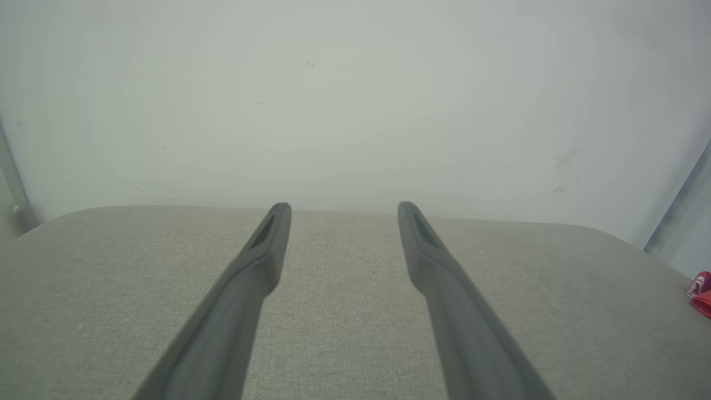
From the camera's point of view, is the point at column 467, row 312 more than 10cm away? (Y/N)
Answer:
N
Can you tell if the point at column 113, row 23 is closer to the camera than the point at column 455, row 303? (Y/N)
Answer:
N
Is the point at column 462, row 323 more distant from the camera than 10cm? (Y/N)
Answer:
N
